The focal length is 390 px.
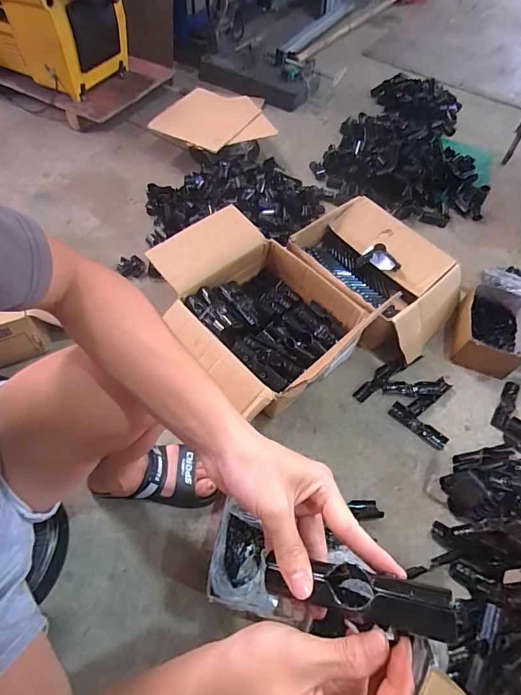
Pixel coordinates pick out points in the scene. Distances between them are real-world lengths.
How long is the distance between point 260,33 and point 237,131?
1116 mm

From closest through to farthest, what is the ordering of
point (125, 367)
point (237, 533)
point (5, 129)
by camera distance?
point (125, 367)
point (237, 533)
point (5, 129)

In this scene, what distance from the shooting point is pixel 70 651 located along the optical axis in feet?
2.099

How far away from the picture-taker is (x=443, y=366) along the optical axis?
0.952 metres

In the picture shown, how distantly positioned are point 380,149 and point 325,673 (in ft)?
4.323

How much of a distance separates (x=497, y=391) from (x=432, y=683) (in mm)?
635

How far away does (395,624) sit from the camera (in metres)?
0.273

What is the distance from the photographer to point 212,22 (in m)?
1.505

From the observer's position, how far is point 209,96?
1.302 meters

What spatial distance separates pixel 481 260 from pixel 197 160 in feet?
3.066

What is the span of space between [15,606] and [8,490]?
0.464ft

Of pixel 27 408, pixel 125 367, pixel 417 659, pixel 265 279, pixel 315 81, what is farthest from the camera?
pixel 315 81

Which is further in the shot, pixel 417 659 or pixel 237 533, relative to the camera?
pixel 237 533

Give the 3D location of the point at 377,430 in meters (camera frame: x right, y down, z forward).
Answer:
(0.254, 0.176, 0.869)

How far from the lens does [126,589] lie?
27.43 inches

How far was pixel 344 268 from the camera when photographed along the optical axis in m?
1.015

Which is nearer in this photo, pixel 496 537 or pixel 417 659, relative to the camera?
pixel 417 659

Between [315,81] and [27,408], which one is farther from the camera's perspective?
[315,81]

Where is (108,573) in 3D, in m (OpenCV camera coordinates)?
(-0.268, 0.394, 0.707)

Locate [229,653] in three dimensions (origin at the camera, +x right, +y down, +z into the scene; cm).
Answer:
(-2.2, 21.5, 28.8)

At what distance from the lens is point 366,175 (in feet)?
4.054

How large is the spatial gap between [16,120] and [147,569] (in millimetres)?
1492

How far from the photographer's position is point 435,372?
0.930 m
